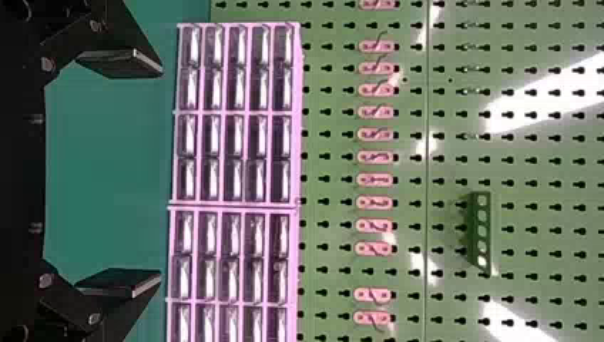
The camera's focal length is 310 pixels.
Query: What distance separates the spot at (504, 166) from the camera, in cm?
Result: 66.1 centimetres
Query: Quick one: how much further out is the spot at (492, 157) than the spot at (217, 39), in cm?
Result: 12.3 centimetres
Query: Tell me the distance from the viewpoint to the spot at (277, 160). Use cm.
Result: 53.9 centimetres
